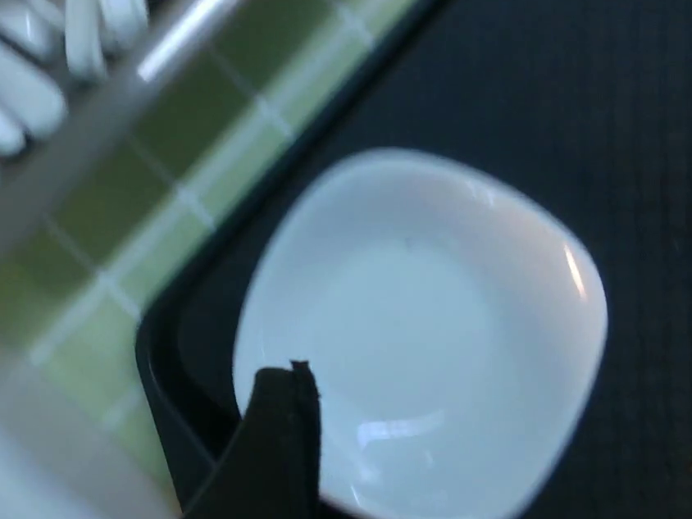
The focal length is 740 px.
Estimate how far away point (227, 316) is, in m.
0.299
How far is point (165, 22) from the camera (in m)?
0.220
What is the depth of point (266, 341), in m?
0.284
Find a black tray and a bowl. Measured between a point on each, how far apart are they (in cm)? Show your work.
Black tray: at (566, 74), depth ≈ 29.4 cm
Bowl: at (427, 289), depth ≈ 29.4 cm
Gap across the image ≈ 10.1 cm
Depth gap = 29.4 - 29.4 = 0.0 cm
Straight-line distance = sqrt(gap across the image^2 + depth gap^2) = sqrt(10.1^2 + 0.0^2) = 10.1 cm
